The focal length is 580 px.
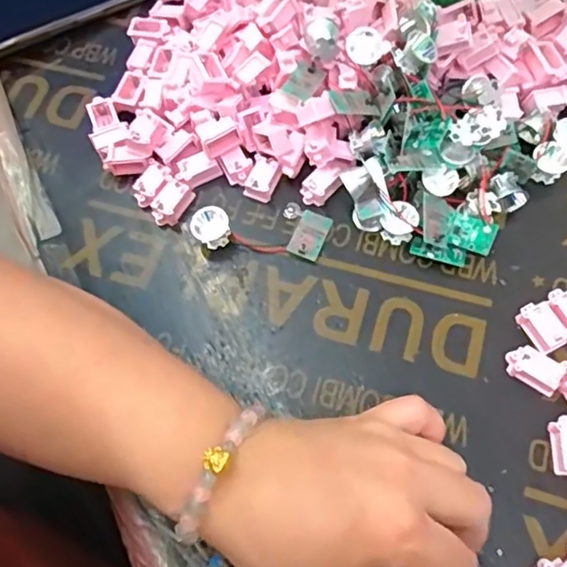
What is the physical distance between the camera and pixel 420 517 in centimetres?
23.7

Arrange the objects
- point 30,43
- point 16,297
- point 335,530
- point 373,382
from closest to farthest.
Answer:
1. point 335,530
2. point 16,297
3. point 373,382
4. point 30,43

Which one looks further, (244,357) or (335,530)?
(244,357)

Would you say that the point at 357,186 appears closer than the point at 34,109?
Yes

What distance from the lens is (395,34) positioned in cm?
36.9

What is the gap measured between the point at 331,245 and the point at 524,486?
172 mm

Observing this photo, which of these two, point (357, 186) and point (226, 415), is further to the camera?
point (357, 186)

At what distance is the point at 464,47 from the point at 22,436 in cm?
34.3

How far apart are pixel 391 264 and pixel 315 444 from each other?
0.137 meters

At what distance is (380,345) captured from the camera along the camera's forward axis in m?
0.338

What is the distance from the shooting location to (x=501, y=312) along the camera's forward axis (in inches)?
13.42

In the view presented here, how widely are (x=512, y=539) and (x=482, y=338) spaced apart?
0.106m

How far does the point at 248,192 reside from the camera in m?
0.375

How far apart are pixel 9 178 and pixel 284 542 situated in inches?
11.70

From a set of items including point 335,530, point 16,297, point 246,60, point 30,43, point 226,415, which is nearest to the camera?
point 335,530

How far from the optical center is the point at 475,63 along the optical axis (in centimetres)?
38.0

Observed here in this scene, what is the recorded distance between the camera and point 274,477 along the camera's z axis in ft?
0.800

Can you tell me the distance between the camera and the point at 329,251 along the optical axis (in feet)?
1.186

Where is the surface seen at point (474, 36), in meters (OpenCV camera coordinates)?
(0.125, -0.162, 0.373)

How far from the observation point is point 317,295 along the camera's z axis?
0.352 m

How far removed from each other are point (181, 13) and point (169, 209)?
158mm

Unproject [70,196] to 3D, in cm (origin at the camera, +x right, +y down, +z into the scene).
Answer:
(-14.1, -5.8, 38.5)

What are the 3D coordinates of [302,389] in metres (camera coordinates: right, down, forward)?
(0.011, 0.060, 0.331)
